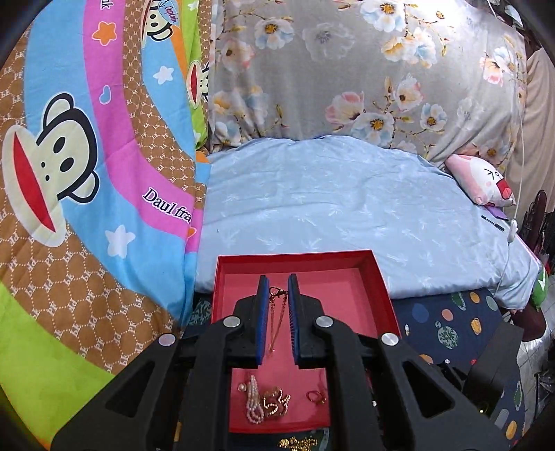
Prompt: Would the surface at (318, 362) be more than 80 millimetres from the camera in this shot? True or false?
Response: False.

Prompt: For this photo, is the surface at (194, 211) or the surface at (184, 252) closer to the camera?
Response: The surface at (184, 252).

Prompt: I'm checking: the surface at (179, 281) further than 500 millimetres from the camera? True or false?
Response: False.

Prompt: Please report the distance between the lens and the surface at (285, 114).
Response: 886 millimetres.

Prompt: how far away is the surface at (323, 179) from the camera in this shot
Response: 675 millimetres.

